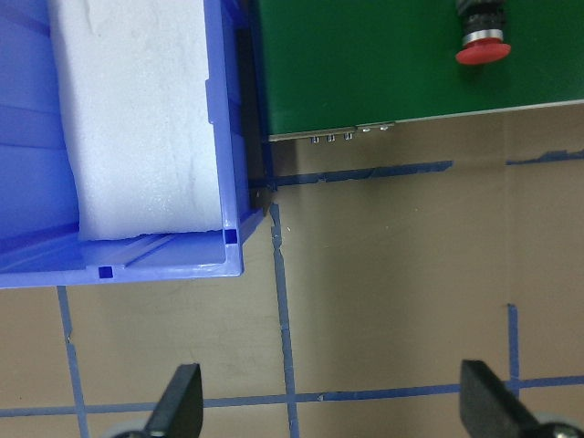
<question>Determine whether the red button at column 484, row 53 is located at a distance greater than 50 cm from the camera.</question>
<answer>No.</answer>
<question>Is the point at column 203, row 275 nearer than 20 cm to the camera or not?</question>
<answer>No.</answer>
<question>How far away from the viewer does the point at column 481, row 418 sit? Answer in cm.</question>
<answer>12.8 cm.</answer>
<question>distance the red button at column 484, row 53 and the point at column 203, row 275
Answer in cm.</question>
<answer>27.3 cm.</answer>
